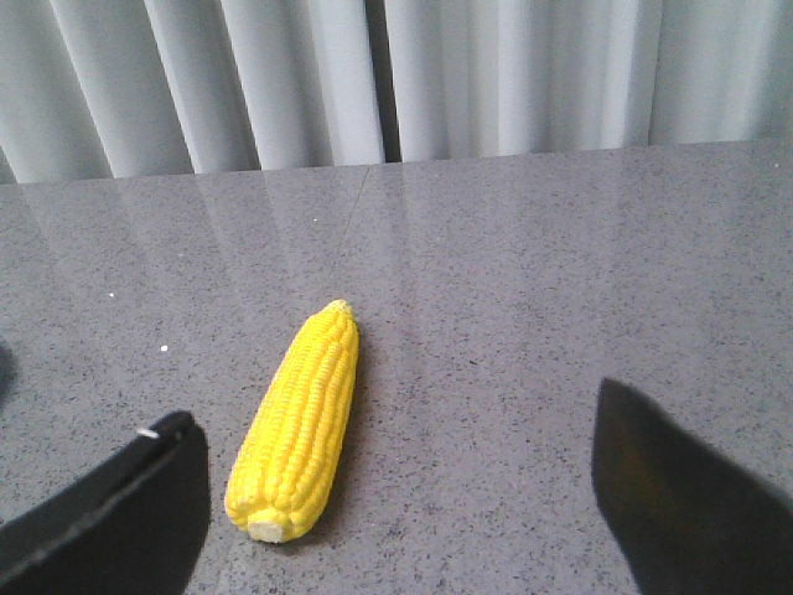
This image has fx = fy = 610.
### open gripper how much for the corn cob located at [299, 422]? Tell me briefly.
Somewhere near 2.0 inches.

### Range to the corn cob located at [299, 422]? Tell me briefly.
Roughly 12.6 inches.

